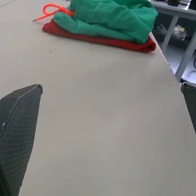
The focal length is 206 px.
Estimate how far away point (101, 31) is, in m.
0.392
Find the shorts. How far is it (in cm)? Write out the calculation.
Location: (115, 13)
Opposite edges: (68, 6), (155, 19)
Span in pixels = √((155 − 68)² + (19 − 6)²) = 88 px
Real span ≈ 18.2 cm
Distance = focal length × real span / span in pixels = 206 × 18.2 / 88 = 42.6 cm
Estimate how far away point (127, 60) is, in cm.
37.0
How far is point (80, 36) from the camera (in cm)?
40.1
